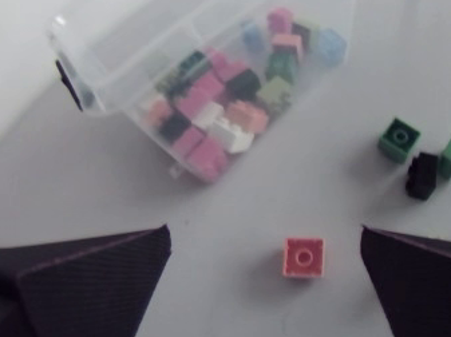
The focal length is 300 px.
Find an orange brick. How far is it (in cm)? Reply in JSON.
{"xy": [304, 257], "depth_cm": 23.3}
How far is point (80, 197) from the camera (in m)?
0.328
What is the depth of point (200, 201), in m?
0.295
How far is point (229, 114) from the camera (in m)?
0.251
